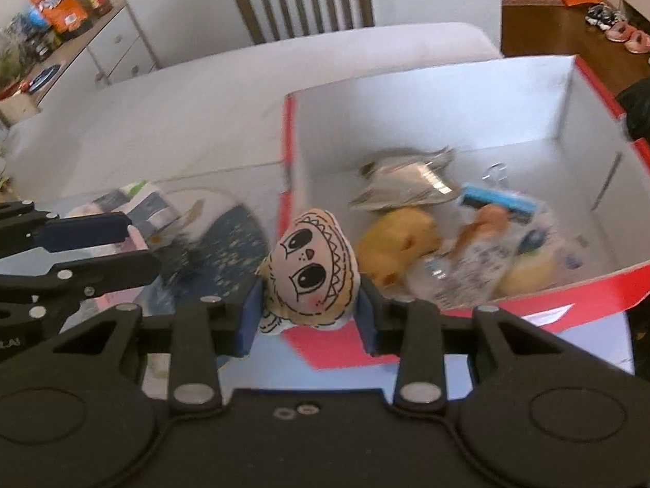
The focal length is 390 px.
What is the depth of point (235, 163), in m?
0.454
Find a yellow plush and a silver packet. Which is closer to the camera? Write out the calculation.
Yellow plush: pixel (395, 238), depth ≈ 28.2 cm
Silver packet: pixel (405, 176), depth ≈ 31.3 cm
Depths: 28.2 < 31.3
Answer: yellow plush
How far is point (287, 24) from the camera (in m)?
1.221
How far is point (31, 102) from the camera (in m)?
0.757
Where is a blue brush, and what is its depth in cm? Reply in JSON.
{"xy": [500, 199], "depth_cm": 26.7}
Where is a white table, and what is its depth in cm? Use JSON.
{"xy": [214, 98], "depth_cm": 56.0}
